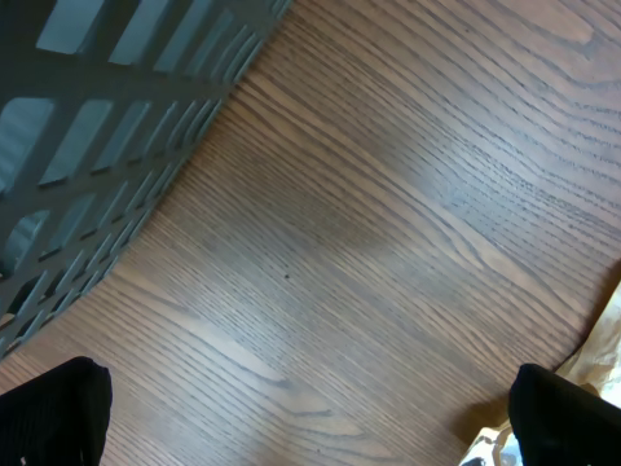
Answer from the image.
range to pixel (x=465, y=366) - 28.3 cm.
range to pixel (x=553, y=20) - 22.8 cm.
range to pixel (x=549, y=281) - 26.2 cm.
